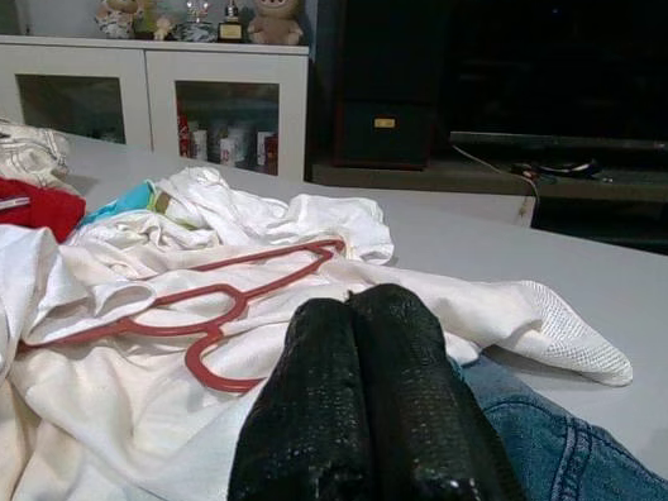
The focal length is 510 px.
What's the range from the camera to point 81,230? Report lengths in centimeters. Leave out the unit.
51.4
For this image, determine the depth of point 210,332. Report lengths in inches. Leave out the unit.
12.1
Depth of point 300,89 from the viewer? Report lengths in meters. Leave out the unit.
1.247
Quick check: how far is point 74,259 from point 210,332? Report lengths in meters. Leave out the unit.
0.113
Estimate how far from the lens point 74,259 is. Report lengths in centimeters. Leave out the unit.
33.5
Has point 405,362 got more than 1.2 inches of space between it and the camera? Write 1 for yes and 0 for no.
1
